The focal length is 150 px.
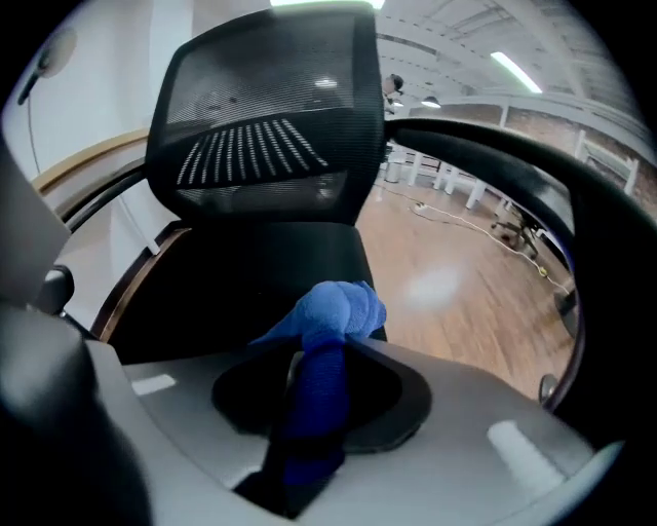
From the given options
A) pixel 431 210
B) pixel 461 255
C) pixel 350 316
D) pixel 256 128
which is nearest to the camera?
pixel 350 316

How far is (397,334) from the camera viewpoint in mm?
584

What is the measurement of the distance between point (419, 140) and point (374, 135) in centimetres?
9.3

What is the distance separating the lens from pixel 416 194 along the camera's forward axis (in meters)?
1.80

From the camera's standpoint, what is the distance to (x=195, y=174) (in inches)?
9.28

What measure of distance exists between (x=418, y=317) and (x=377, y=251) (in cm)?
48.3

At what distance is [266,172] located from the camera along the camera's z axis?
0.823 ft

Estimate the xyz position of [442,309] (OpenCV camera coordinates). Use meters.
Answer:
(0.590, 0.258, 0.656)

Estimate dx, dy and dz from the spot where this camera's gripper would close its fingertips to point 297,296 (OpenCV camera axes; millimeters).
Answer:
(-35, 1, 113)

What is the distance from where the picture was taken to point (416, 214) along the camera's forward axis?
1385 mm

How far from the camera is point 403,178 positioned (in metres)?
2.30

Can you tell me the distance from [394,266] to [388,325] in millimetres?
379

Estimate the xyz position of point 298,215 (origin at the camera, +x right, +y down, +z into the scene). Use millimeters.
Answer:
(-62, -96, 332)

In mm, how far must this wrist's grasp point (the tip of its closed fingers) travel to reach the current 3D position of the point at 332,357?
29

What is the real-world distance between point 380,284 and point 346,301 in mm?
729

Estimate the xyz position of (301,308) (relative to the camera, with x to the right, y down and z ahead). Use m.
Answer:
(-0.018, 0.036, 0.109)

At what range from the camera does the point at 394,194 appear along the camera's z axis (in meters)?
1.73

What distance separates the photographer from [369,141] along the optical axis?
190mm

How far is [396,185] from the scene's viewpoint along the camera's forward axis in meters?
2.01

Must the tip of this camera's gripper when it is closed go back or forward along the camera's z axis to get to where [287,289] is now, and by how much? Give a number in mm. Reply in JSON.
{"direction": "forward", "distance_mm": 121}

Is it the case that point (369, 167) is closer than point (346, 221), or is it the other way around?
point (369, 167)

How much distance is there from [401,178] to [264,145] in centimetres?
274.6

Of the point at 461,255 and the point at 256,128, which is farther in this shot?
the point at 461,255

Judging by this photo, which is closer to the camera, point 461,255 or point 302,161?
point 302,161

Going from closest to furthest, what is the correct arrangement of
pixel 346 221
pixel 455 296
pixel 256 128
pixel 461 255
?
pixel 256 128
pixel 346 221
pixel 455 296
pixel 461 255

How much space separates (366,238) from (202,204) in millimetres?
971

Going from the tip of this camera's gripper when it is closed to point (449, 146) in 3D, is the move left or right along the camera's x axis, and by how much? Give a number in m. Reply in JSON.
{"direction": "right", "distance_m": 0.098}
